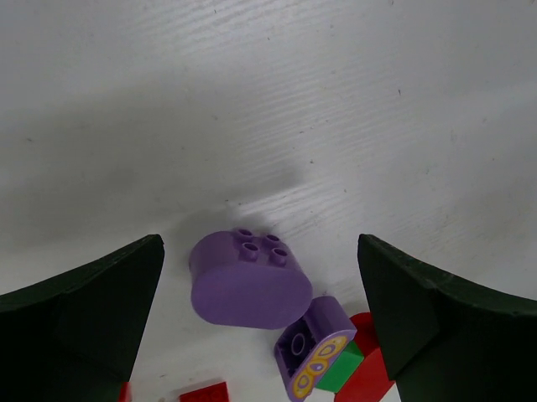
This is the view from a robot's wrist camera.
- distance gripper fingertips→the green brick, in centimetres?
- approximately 11.2 centimeters
